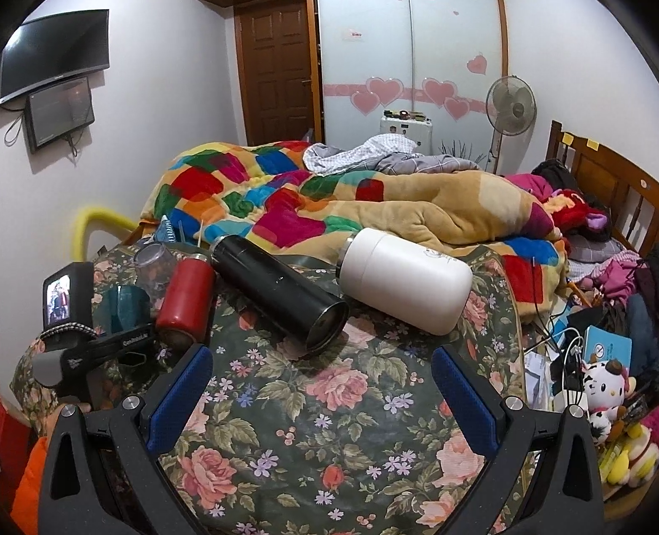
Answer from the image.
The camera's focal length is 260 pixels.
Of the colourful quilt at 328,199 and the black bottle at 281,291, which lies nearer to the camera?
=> black bottle
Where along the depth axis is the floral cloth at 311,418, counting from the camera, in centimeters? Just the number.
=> 20.8
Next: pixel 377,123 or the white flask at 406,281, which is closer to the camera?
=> white flask at 406,281
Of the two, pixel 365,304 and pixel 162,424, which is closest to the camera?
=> pixel 162,424
